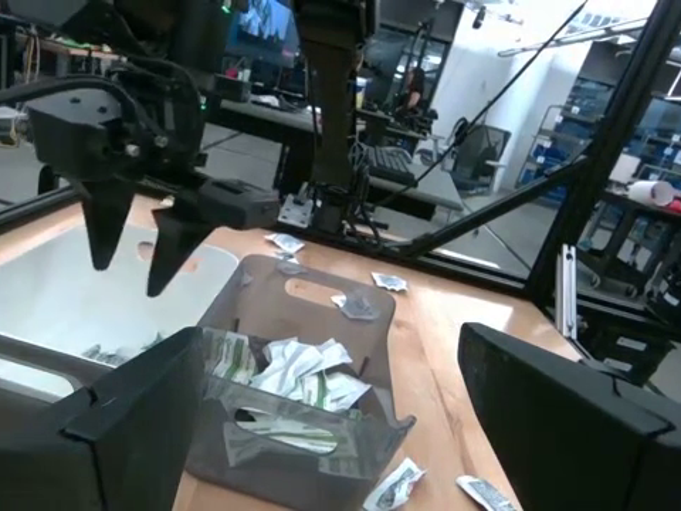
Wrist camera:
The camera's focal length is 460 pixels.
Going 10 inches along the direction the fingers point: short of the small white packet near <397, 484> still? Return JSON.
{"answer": false}
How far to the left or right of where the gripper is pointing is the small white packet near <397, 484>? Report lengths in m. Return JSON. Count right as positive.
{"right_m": 0.065}
